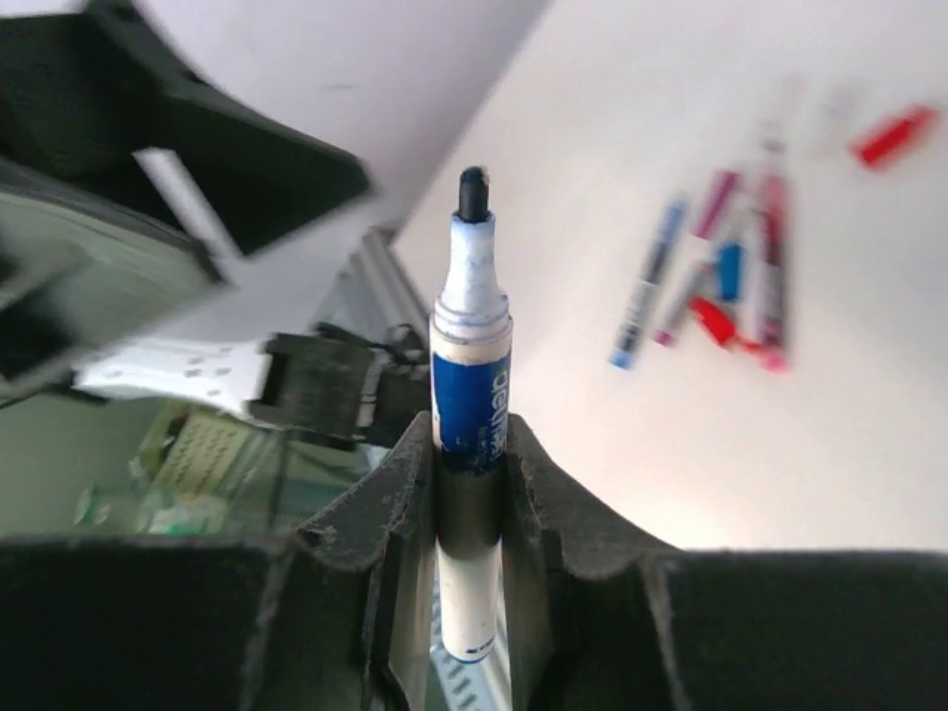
(1) Of the blue-labelled pen seen at [471, 326] and the blue pen seen at [640, 310], which is a longer way from the camera?
Solution: the blue pen
(2) will need to grip the blue-labelled pen seen at [471, 326], how wide is it
A rough figure will do.
Solution: about 14 mm
(3) How far is it from the blue pen seen at [640, 310] over to the blue-labelled pen seen at [471, 326]? A rough figure will do.
Solution: about 294 mm
